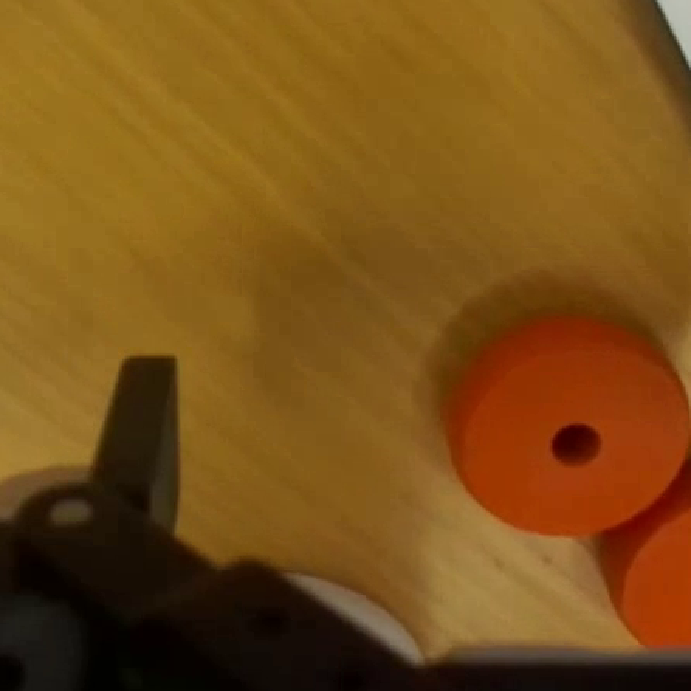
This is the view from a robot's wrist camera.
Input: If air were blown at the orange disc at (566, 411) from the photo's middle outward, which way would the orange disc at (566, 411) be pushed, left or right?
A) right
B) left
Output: A)
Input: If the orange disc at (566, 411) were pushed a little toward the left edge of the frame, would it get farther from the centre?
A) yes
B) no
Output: B)
